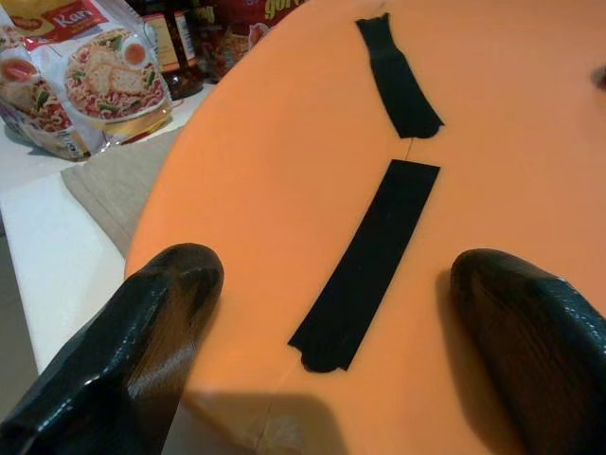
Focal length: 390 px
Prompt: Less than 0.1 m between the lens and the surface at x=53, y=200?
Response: no

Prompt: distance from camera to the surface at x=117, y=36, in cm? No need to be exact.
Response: The camera is 26 cm from the surface at x=117, y=36.

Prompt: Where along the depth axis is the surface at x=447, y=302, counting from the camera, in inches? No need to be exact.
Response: 4 in, roughly.

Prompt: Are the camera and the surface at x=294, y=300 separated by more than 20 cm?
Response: no

